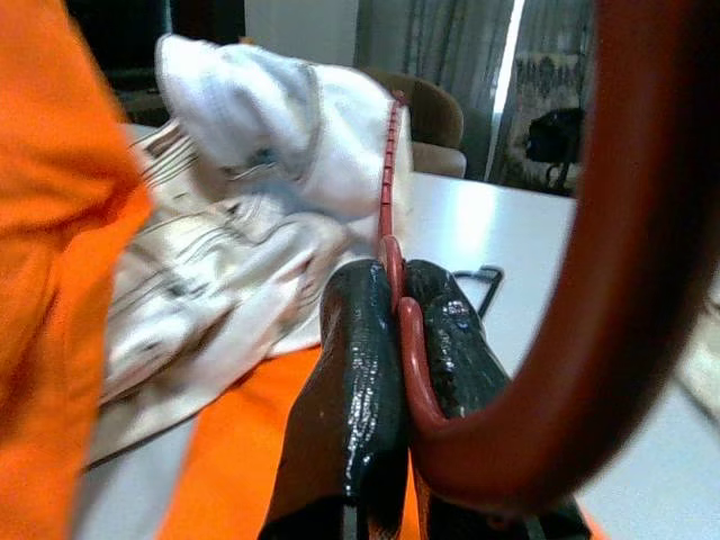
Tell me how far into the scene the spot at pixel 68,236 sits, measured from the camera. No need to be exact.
0.18 m
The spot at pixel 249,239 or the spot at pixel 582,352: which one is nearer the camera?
The spot at pixel 582,352
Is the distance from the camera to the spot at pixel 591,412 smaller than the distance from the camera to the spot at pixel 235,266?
Yep
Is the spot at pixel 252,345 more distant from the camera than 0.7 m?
Nope
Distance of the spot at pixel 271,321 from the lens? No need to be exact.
0.30 m
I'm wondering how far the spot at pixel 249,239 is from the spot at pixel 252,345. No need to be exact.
0.07 m
